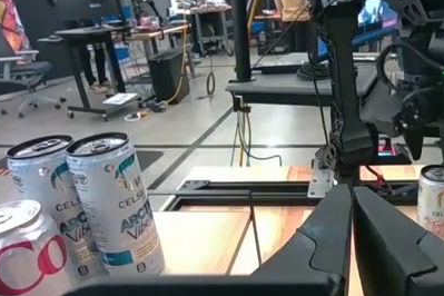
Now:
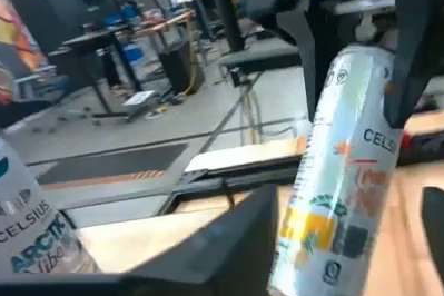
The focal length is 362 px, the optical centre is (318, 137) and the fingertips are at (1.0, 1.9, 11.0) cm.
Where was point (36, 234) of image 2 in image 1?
[138, 207]
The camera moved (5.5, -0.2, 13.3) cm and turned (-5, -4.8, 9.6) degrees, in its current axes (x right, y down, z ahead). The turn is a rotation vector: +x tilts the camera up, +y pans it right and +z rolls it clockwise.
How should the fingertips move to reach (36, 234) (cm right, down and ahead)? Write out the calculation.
Same point in image 1: (138, 207)
Lens distortion: small
Corrected for the turn = (138, 207) rotated by (5, 4.8, -9.6) degrees = (187, 198)
Disparity in x = 187 - 36 = 151 px
Pixels from centre = 187 - 318 = -131 px
Depth = (focal length × move right - pixels from centre × move ahead) / disparity = (362 × 5.5 - (-131) × 13.3) / 151 = (1991 - (-1742.3)) / 151 = 3733.3 / 151 = 24.7 cm
Right of the camera ≈ -19.5 cm
Down from the camera ≈ 6.7 cm
From the fingertips = (right, down, depth) - fingertips = (-19.5, 6.7, 24.7) - (1.0, 1.9, 11.0) = (-20.5, 4.8, 13.7) cm
If I closed now, would that point be between the fingertips? no
